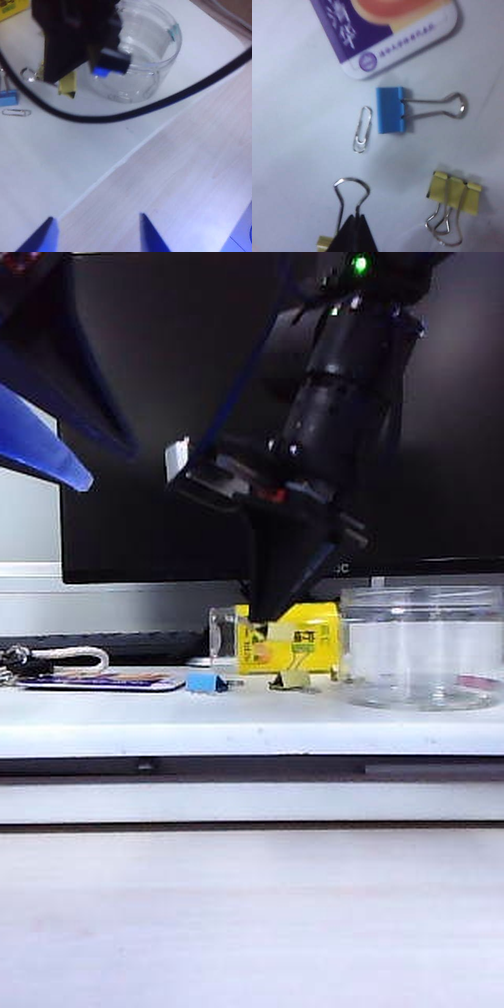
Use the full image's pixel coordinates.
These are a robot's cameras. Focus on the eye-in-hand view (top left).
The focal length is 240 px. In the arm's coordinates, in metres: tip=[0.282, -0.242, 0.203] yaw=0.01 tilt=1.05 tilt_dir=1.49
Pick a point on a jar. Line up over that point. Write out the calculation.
Jar: pixel (153, 52)
Going straight down, the gripper lands at: (84, 247)
Gap right in the picture: about 0.071 m
Gap up in the picture: about 0.243 m
Picture right, in the arm's axes = (cos(yaw), sin(yaw)) = (cos(0.01), sin(0.01)) = (1.000, 0.010)
Picture up, in the arm's axes = (-sin(yaw), cos(yaw)) = (-0.010, 1.000)
Move = gap right * picture right + gap up * picture up = 0.071 * (1.000, 0.010) + 0.243 * (-0.010, 1.000) = (0.069, 0.244) m
Goal = tip + move = (0.282, -0.242) + (0.069, 0.244) = (0.351, 0.002) m
Distance to move = sqrt(0.069^2 + 0.244^2) = 0.254 m
Already lined up (within 0.02 m)? 0.254 >= 0.02, so no
